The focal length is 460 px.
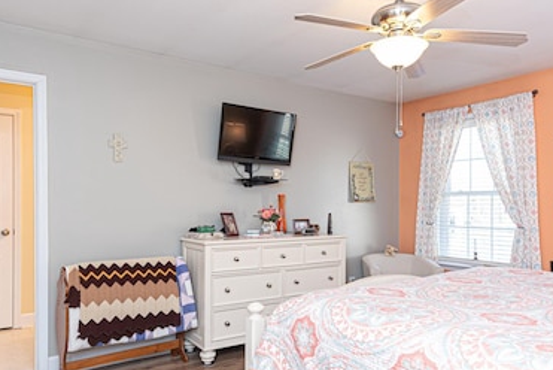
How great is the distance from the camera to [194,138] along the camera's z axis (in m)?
3.97

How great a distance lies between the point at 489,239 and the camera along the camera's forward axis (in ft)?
14.8

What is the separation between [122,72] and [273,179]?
5.11ft

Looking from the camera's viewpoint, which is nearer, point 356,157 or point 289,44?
point 289,44

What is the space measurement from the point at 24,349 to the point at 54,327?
2.89 ft

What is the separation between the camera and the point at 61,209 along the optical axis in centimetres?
335

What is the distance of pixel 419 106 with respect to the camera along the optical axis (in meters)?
5.27

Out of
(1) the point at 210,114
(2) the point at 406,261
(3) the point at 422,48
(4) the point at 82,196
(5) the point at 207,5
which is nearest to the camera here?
(3) the point at 422,48

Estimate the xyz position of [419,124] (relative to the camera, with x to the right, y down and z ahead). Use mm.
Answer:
(1646, -683, 5255)

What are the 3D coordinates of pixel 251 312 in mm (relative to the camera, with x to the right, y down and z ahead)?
(-125, 643, 2257)

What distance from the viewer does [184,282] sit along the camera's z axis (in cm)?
357

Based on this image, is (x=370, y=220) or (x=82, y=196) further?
(x=370, y=220)

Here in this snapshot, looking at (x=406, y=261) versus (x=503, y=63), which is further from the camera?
(x=406, y=261)

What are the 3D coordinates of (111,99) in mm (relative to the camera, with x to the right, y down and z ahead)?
(-1276, -655, 3590)

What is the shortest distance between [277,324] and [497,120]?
337cm

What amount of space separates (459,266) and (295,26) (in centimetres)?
306

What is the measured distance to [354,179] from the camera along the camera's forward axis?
16.5ft

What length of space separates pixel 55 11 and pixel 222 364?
271 cm

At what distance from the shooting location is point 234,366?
3.41 meters

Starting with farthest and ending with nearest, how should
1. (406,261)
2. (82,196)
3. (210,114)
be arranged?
1. (406,261)
2. (210,114)
3. (82,196)

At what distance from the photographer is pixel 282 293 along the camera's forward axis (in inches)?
152

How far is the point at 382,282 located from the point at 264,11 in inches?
72.1

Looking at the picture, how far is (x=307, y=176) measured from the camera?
466 cm
